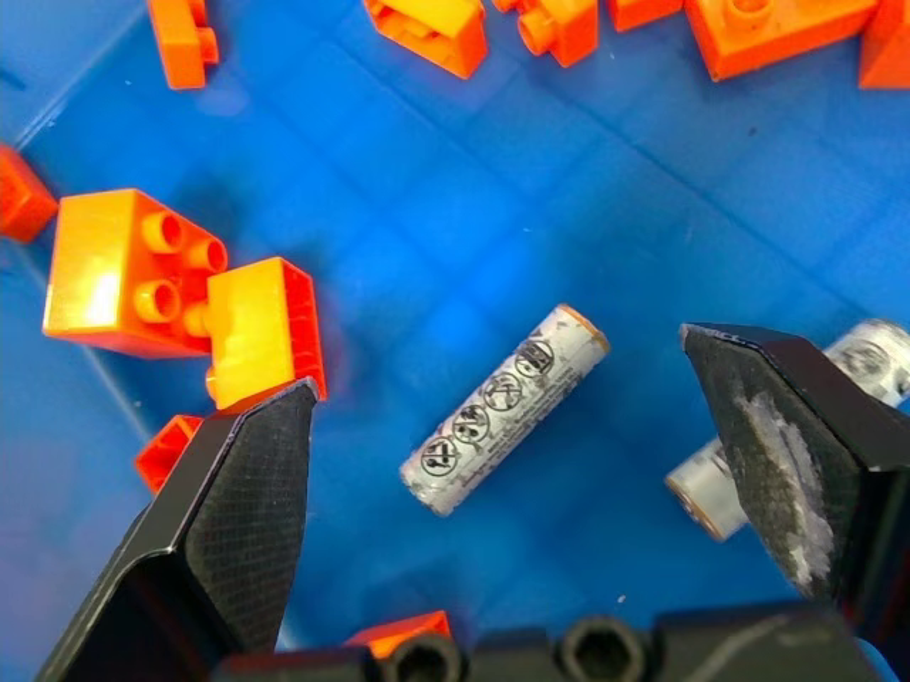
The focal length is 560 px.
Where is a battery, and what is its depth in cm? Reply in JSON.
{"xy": [563, 348], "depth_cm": 11.9}
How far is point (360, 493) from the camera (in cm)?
12.9
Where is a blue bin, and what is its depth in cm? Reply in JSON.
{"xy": [627, 188], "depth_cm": 13.2}
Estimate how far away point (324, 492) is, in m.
0.131
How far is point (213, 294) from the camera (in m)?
0.127
